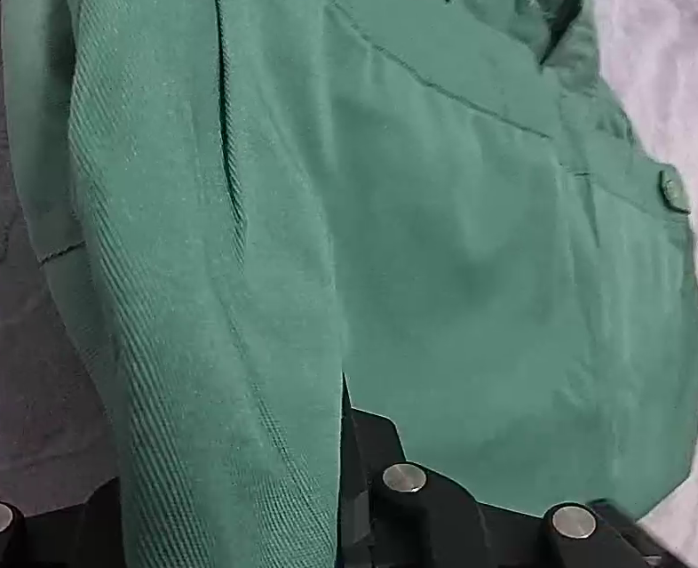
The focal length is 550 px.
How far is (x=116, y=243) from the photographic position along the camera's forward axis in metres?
0.076

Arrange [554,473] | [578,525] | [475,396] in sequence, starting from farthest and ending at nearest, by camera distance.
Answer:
[554,473]
[475,396]
[578,525]

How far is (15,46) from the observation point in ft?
0.309

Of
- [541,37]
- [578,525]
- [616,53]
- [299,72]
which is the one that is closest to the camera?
[578,525]

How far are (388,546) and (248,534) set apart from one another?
22 mm

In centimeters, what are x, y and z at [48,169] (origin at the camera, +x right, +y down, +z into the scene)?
(-6.0, -2.2, 9.6)

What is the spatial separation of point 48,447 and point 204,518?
74 millimetres

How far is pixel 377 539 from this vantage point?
0.078m

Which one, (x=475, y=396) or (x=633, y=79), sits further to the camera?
(x=633, y=79)

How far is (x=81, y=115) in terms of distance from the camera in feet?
0.263

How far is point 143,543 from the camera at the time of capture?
0.063 metres

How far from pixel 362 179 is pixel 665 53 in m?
0.582

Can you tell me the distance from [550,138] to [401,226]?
0.112 m

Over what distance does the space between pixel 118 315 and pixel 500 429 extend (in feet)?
0.566

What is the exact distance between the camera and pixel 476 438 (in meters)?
0.200

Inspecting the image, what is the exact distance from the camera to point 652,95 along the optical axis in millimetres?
459

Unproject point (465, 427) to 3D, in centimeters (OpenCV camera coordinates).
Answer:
(4.4, 5.3, 19.6)

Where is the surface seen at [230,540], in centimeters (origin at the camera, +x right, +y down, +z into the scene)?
(-1.5, 3.5, 6.7)

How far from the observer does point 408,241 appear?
17.8 cm

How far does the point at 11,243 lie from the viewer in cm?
11.4

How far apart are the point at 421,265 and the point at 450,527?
0.385 ft

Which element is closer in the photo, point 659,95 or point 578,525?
point 578,525

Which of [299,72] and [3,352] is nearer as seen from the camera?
[3,352]
